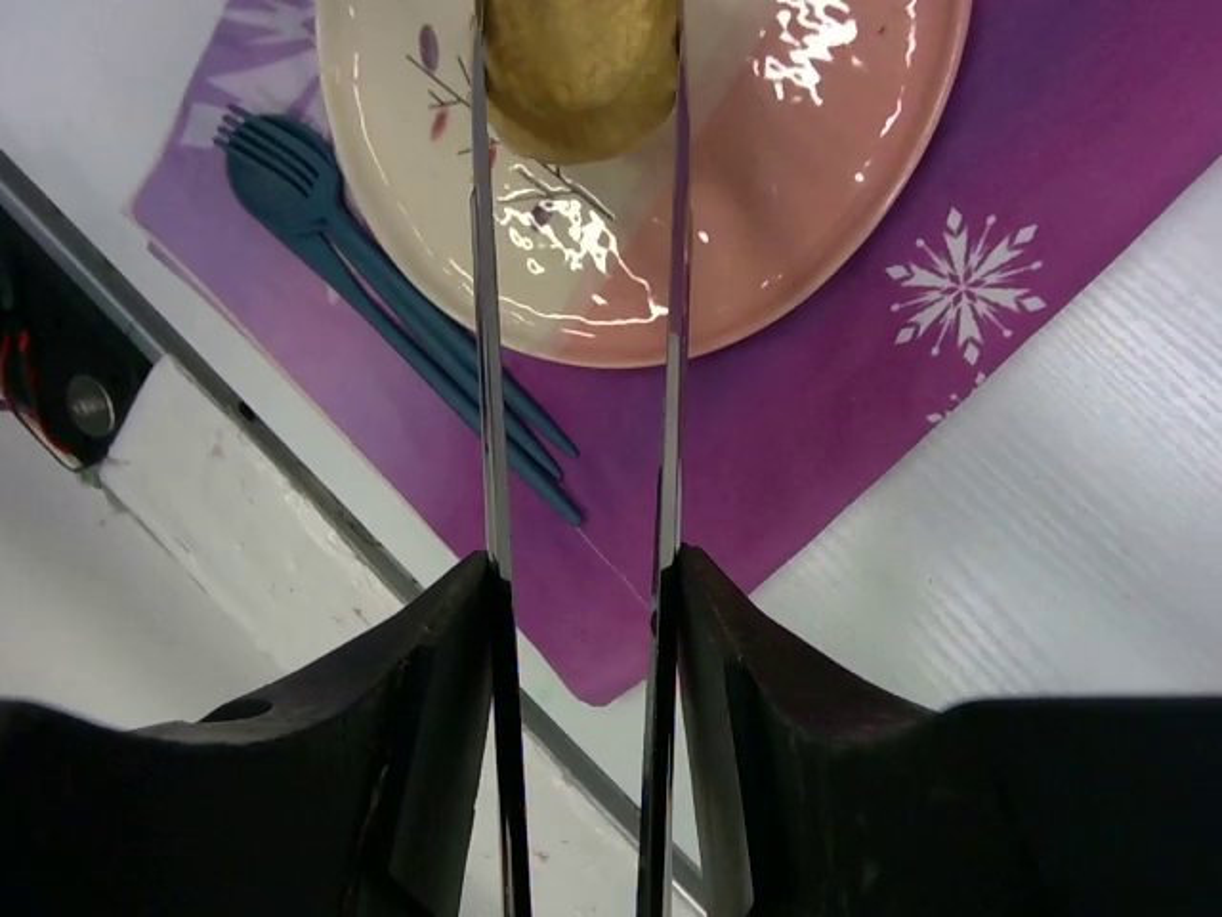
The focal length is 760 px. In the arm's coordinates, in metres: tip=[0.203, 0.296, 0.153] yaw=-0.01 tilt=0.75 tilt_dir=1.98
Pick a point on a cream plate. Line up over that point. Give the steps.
Cream plate: pixel (802, 211)
Going straight down, the gripper lands at: (721, 454)
Error right in the image ~ 0.025 m
Error up in the image ~ 0.077 m
Image right, in the arm's axes = (cos(yaw), sin(yaw)) = (cos(-0.01), sin(-0.01)) = (1.000, -0.010)
Image up, in the arm's axes = (-sin(yaw), cos(yaw)) = (0.010, 1.000)
Move = error right * image right + error up * image up = 0.025 * (1.000, -0.010) + 0.077 * (0.010, 1.000) = (0.026, 0.077) m
Target = tip + move = (0.203, 0.296) + (0.026, 0.077) = (0.229, 0.373) m
Length of the move = sqrt(0.026**2 + 0.077**2) = 0.081 m
Lined up to begin with (within 0.02 m)? 0.081 >= 0.02, so no
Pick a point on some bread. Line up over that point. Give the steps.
Bread: pixel (579, 77)
Going straight down, the gripper lands at: (721, 454)
Error right in the image ~ -0.030 m
Error up in the image ~ 0.111 m
Image right, in the arm's axes = (cos(yaw), sin(yaw)) = (cos(-0.01), sin(-0.01)) = (1.000, -0.010)
Image up, in the arm's axes = (-sin(yaw), cos(yaw)) = (0.010, 1.000)
Move = error right * image right + error up * image up = -0.030 * (1.000, -0.010) + 0.111 * (0.010, 1.000) = (-0.029, 0.111) m
Target = tip + move = (0.203, 0.296) + (-0.029, 0.111) = (0.174, 0.407) m
Length of the move = sqrt((-0.029)**2 + 0.111**2) = 0.115 m
Lined up to begin with (within 0.02 m)? 0.115 >= 0.02, so no
